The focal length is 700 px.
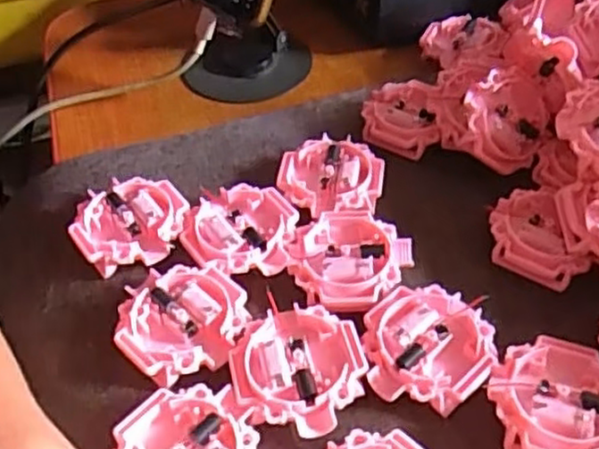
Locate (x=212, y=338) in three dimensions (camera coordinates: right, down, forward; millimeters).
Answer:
(-35, 47, 295)

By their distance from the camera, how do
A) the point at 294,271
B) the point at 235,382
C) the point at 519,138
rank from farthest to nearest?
the point at 519,138 > the point at 294,271 > the point at 235,382

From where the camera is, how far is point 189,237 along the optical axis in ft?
1.088

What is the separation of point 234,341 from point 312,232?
66 millimetres

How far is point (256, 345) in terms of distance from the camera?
0.952ft

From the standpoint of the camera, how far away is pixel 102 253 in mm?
327

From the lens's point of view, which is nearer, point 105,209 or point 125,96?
point 105,209

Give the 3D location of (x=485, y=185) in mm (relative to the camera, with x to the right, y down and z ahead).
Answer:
(96, -20, 359)

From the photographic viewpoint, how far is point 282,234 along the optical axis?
33.0 centimetres

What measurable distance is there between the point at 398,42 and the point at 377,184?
143mm

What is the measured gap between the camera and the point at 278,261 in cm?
32.6

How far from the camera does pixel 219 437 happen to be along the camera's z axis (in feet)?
0.874

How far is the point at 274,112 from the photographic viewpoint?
16.29 inches

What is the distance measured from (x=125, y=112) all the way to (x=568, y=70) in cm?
25.4

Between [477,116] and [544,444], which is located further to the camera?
[477,116]

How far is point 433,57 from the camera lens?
0.439m

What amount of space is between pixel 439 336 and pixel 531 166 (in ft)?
0.402

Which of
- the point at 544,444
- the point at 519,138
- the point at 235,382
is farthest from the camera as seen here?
the point at 519,138

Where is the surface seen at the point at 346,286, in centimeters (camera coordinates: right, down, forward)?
(2.1, 2.7, 30.8)

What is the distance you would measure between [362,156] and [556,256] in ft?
0.355

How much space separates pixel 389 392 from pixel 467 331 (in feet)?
0.138

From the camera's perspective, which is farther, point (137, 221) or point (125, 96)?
point (125, 96)

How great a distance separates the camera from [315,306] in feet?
0.992
